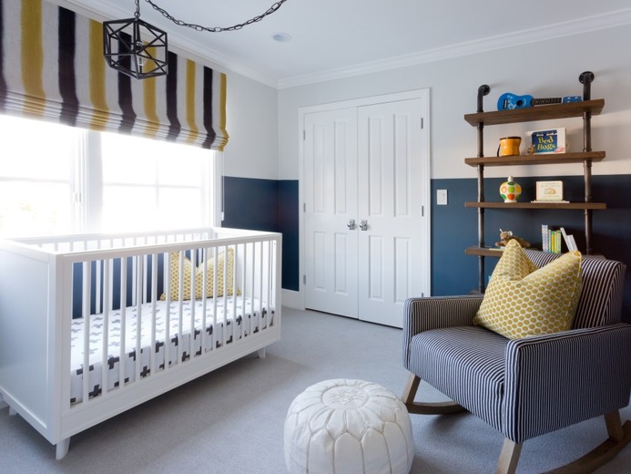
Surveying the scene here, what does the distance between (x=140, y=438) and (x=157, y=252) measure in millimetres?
853

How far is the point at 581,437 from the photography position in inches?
71.6

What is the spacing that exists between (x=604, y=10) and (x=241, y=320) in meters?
2.98

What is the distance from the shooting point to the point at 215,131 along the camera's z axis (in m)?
3.22

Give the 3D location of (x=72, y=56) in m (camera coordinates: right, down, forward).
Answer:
(-1.37, -1.01, 2.29)

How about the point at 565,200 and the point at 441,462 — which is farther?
the point at 565,200

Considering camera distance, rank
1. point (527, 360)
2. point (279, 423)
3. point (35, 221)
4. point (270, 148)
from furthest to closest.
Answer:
point (270, 148) > point (35, 221) > point (279, 423) > point (527, 360)

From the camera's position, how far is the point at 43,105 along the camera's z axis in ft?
7.08

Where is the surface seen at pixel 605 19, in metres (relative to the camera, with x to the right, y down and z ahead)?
(1.87, -1.39, 2.54)

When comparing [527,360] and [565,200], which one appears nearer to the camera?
[527,360]

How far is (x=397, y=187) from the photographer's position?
3.40m

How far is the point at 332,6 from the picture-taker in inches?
97.4

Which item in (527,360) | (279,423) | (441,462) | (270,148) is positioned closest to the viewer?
(527,360)

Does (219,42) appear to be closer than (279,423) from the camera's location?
No

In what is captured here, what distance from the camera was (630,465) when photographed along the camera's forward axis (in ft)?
5.31

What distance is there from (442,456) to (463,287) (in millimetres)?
1679

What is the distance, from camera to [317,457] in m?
1.36

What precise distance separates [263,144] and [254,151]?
0.52 ft

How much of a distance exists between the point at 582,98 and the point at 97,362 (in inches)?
125

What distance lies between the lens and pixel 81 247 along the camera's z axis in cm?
245

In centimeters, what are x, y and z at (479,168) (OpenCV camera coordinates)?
(116, -49, 281)

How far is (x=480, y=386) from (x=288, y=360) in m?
1.48

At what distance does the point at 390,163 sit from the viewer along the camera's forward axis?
3420 mm
